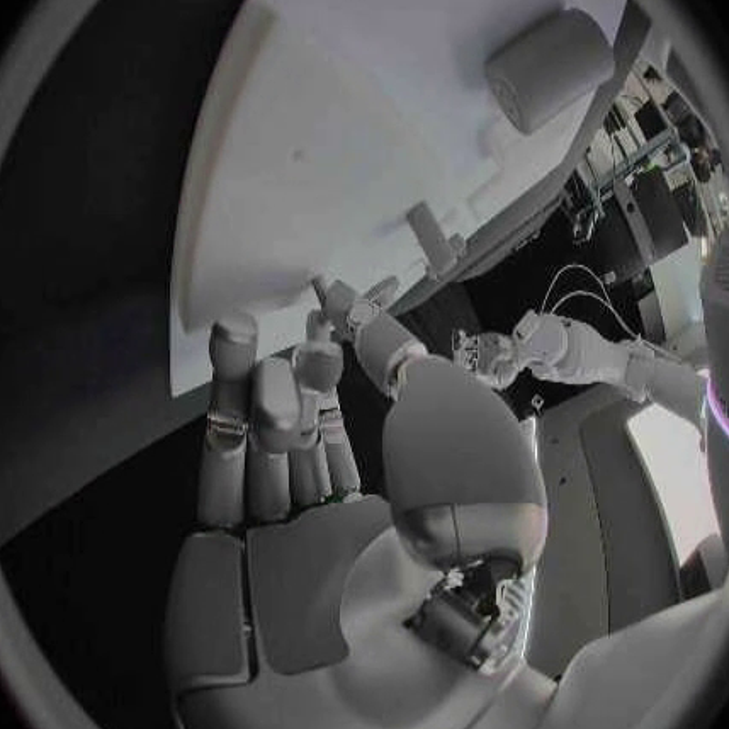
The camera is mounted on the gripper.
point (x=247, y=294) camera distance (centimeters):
10.0
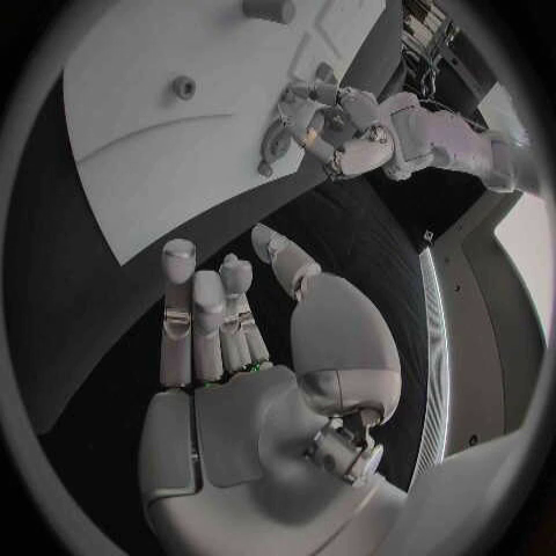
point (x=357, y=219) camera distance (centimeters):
145.0
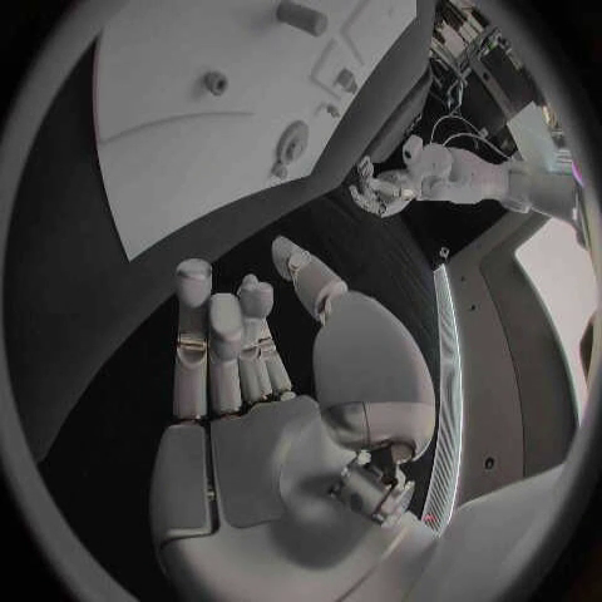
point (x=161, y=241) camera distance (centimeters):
16.0
